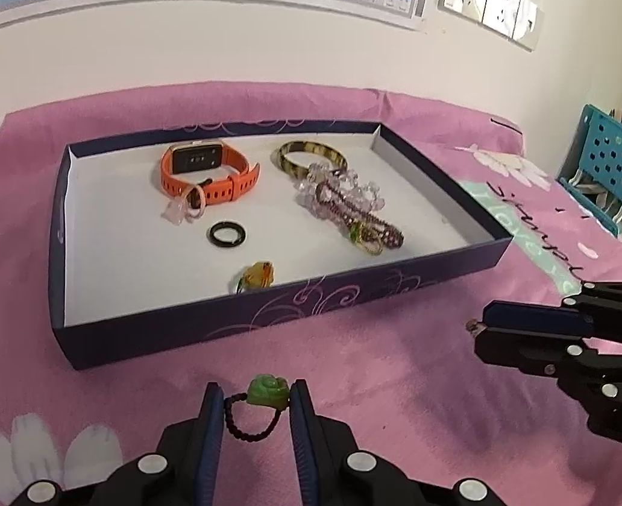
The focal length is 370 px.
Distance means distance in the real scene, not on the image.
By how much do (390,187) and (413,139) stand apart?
19.9 cm

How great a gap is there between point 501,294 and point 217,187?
0.708ft

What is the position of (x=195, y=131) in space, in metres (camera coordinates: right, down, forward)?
(-0.091, -0.102, 0.282)

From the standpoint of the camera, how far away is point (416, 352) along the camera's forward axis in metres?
0.19

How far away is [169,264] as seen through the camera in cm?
19.9

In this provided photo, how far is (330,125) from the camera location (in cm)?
34.2

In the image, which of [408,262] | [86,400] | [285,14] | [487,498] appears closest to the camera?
[487,498]

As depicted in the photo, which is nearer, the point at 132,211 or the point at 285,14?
the point at 132,211

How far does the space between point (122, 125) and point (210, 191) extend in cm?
15.7

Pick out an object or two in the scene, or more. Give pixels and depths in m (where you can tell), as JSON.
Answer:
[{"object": "black ring", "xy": [227, 234]}, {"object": "orange watch", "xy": [209, 161], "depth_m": 0.277}, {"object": "dark blue tray", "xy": [279, 304], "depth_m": 0.172}, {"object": "blue perforated basket", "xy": [619, 163]}, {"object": "dark beaded band", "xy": [232, 426]}, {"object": "tortoiseshell bangle", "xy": [311, 155]}]

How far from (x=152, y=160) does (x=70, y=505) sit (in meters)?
0.27

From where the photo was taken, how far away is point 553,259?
12.23 inches

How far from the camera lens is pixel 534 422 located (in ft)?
0.56

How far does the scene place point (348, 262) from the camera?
233 mm

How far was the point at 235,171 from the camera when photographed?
0.28 meters

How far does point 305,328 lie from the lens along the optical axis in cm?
18.8

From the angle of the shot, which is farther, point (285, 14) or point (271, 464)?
point (285, 14)

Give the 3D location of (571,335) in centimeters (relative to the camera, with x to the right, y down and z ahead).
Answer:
(13.0, 3.4, 14.6)
